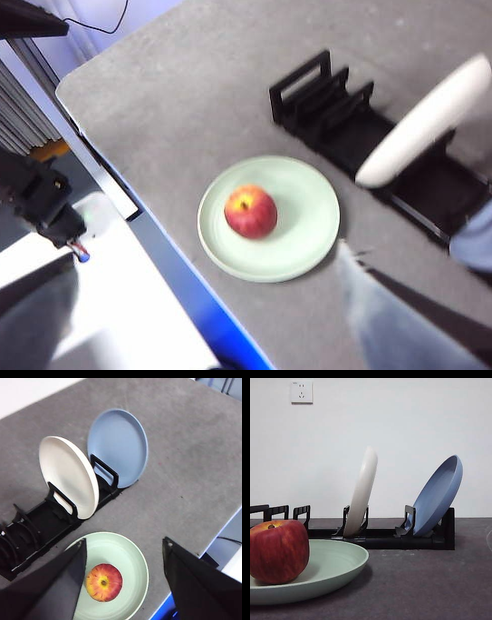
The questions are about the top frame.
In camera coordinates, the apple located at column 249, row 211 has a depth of fifty-four centimetres.
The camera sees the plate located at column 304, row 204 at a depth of sixty centimetres.
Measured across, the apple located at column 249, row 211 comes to seven centimetres.
